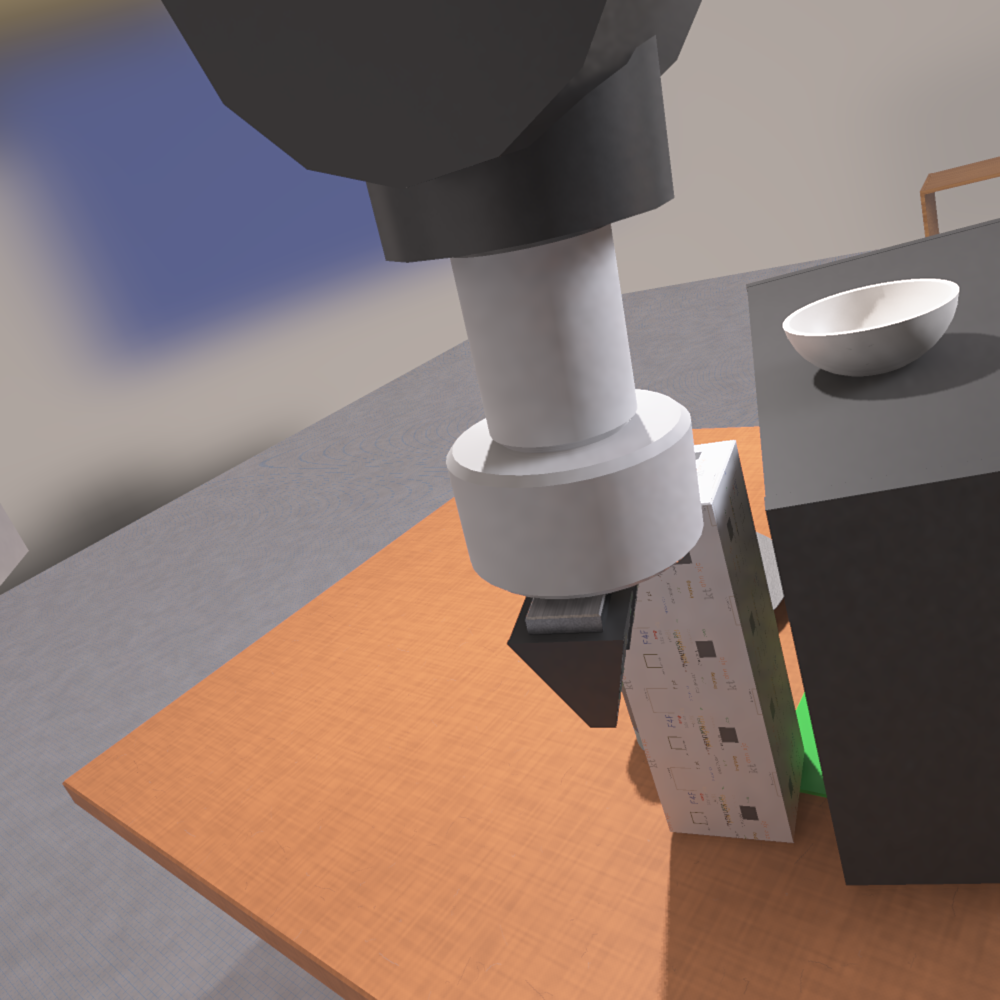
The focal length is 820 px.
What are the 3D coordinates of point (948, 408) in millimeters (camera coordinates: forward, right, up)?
(364, 199, 41)

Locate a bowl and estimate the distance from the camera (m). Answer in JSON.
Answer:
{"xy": [868, 312], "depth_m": 0.464}

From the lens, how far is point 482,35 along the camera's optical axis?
0.16 meters

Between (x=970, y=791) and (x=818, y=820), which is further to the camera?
(x=818, y=820)

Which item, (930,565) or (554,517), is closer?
(554,517)

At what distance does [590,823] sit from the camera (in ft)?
1.64

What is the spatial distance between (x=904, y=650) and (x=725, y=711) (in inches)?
3.96

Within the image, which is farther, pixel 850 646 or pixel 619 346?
pixel 850 646

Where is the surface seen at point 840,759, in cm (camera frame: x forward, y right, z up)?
(37.6, 15.6, -11.9)

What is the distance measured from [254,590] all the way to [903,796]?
2.89 m

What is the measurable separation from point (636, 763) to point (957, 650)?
0.25 meters

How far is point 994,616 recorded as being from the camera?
327mm

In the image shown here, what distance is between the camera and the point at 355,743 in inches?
25.70

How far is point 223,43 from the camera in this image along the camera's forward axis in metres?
0.17

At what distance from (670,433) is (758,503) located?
614mm

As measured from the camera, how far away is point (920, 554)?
0.32m

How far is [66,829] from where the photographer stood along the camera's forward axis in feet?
6.61

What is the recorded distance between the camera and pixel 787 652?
588mm
